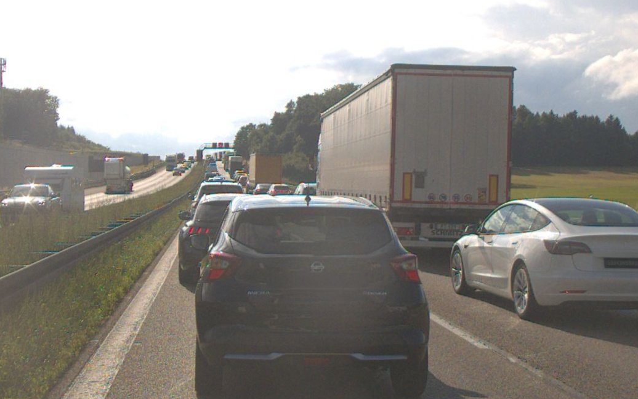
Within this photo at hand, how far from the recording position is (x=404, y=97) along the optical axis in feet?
70.2

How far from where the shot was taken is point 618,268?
11.8 meters

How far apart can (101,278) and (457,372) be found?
6071 mm

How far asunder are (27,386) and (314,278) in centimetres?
223

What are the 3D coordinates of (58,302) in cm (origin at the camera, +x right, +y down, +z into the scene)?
(-251, 94, 941)

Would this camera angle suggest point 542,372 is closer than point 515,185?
Yes

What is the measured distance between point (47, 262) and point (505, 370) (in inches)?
195

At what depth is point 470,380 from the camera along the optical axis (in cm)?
820

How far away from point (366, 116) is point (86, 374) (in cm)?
1732

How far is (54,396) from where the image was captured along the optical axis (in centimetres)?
735

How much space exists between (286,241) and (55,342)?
2645mm

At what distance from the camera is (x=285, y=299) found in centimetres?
705

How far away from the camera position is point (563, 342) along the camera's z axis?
1053 centimetres

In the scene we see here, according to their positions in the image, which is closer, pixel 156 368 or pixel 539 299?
pixel 156 368

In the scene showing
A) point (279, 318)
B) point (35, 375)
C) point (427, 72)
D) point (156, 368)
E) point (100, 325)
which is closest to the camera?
point (279, 318)

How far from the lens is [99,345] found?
31.3 ft

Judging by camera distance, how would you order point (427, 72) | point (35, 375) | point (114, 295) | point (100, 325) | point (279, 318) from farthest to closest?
point (427, 72), point (114, 295), point (100, 325), point (35, 375), point (279, 318)

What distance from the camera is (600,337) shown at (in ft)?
35.9

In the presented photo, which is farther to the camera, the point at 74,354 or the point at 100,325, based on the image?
the point at 100,325

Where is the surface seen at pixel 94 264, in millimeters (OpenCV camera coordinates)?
(-3027, 836, 13243)

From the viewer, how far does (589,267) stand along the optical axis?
11.8m

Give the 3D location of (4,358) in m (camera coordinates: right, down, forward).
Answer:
(-2.33, 1.12, 7.22)

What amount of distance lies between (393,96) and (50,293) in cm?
1206
